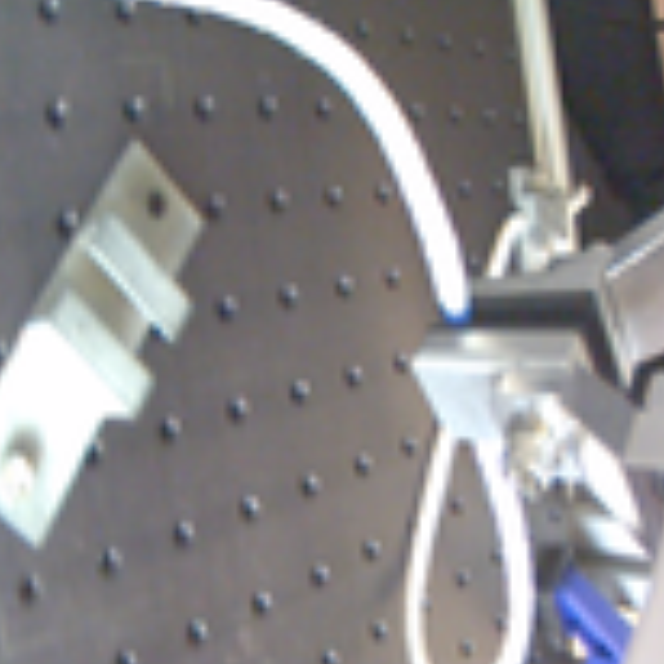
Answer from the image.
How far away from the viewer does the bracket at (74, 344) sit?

16.2 cm

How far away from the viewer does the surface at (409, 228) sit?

28.1 cm

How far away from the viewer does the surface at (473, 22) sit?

31.7 cm

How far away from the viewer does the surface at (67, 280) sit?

18.8 cm

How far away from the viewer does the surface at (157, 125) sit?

21.1 cm

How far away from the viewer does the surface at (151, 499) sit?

20.4 cm

